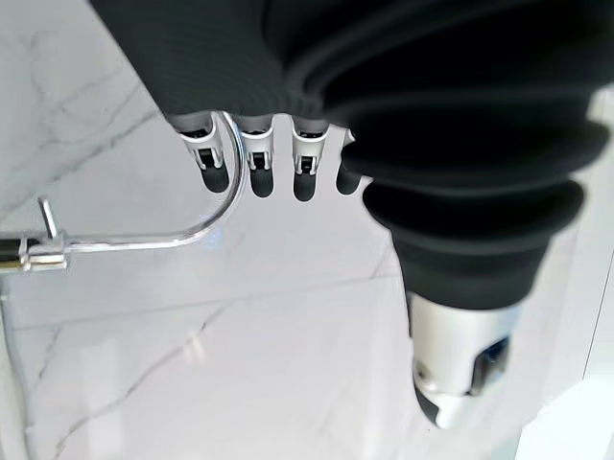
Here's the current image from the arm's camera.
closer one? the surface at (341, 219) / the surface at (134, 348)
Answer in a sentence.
The surface at (134, 348) is in front.
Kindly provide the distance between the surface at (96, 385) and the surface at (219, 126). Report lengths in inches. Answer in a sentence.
They're about 17.0 inches apart.
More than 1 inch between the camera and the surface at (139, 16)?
Yes.
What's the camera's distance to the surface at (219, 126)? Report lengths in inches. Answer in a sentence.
The camera is 18.5 inches from the surface at (219, 126).
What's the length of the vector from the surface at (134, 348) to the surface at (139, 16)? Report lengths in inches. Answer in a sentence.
That's roughly 20.6 inches.
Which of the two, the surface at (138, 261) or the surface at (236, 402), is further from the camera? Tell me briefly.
Probably the surface at (236, 402).
